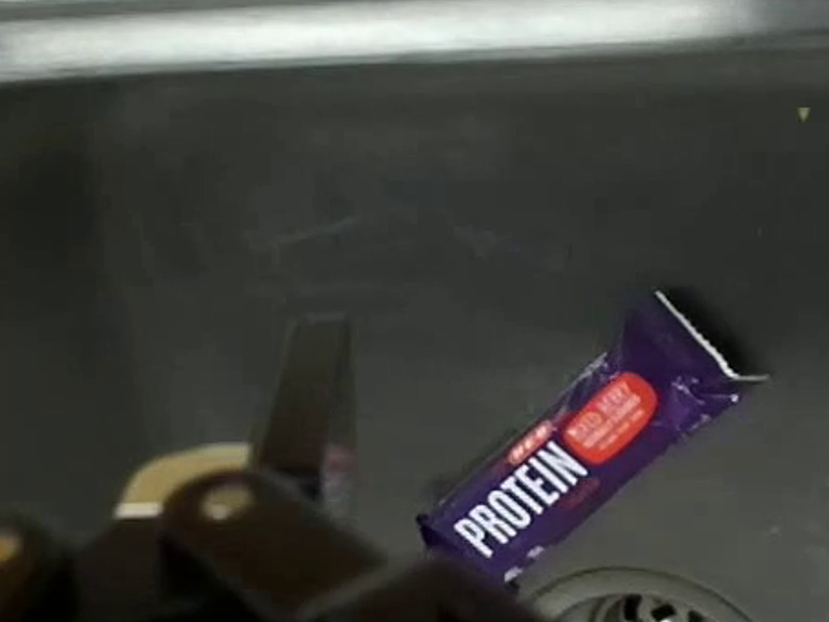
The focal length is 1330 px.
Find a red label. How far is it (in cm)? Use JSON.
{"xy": [603, 427], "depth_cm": 45.9}
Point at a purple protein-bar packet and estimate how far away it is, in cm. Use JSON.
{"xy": [660, 382], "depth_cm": 45.3}
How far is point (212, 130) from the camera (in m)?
0.47
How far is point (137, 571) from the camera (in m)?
0.11
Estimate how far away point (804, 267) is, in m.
0.43
